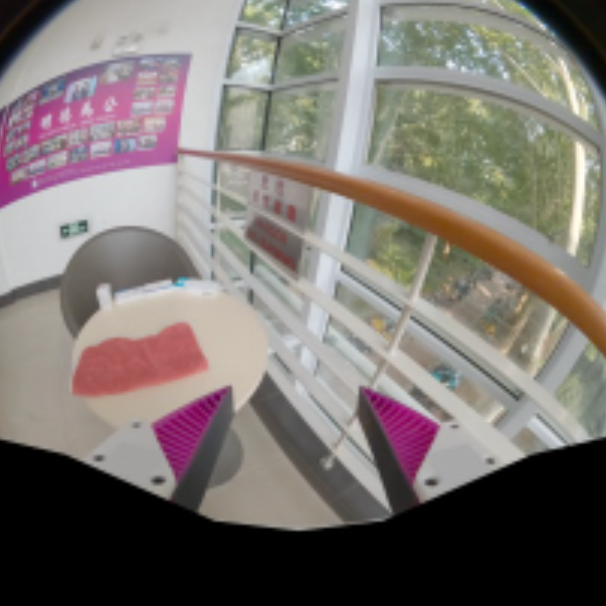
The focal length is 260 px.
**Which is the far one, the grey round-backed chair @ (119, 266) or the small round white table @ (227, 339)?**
For the grey round-backed chair @ (119, 266) versus the small round white table @ (227, 339), the deeper object is the grey round-backed chair.

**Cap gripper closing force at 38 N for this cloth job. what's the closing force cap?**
38 N

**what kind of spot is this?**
indoors, by large windows and a railing

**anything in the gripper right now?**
no, it's empty

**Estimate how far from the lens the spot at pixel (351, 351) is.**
The z-distance from the camera to the spot at pixel (351, 351) is 235.0 centimetres.

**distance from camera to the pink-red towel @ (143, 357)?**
From the lens, the pink-red towel @ (143, 357) is about 56.0 centimetres away.

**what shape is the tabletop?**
The tabletop is round.

